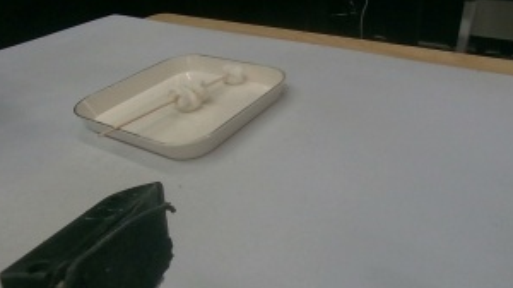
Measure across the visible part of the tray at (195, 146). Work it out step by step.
Physical size ~ 15.9 cm
Edges: (115, 139), (270, 67)
Size in the image = sqrt((270 - 115)**2 + (139 - 67)**2) = 171 px
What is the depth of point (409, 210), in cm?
22.8
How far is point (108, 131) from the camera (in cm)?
29.9
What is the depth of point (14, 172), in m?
0.281
